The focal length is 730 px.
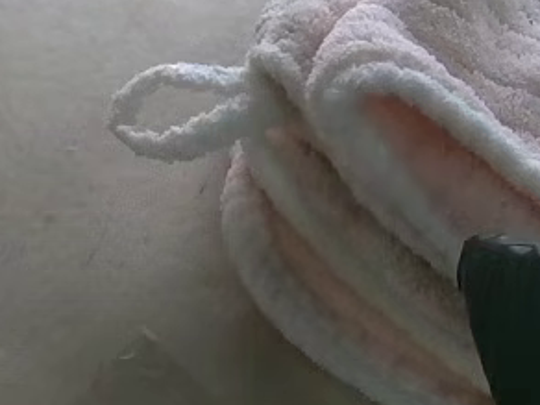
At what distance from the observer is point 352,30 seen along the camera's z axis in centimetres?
13.5

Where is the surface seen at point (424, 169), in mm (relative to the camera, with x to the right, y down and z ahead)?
(24, -5, 124)

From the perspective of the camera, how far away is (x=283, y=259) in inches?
5.94

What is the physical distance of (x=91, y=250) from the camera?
151 mm

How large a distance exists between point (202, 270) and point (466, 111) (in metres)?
0.064

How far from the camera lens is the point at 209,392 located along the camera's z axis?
13.7 cm

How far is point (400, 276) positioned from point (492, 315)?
4.3 centimetres

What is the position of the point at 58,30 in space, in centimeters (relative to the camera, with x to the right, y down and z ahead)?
(-5.9, -4.9, 19.8)

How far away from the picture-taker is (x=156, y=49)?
204mm

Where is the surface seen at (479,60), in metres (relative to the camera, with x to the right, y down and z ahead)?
(0.041, -0.029, 0.154)

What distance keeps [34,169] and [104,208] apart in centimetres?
1.9

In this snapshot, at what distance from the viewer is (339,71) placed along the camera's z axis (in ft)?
0.411

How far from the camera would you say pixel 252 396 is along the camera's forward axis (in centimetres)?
13.9

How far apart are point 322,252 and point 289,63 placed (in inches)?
1.45

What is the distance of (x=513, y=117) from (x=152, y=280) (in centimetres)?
7.7

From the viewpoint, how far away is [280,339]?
149 mm

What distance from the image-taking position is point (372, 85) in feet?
0.390
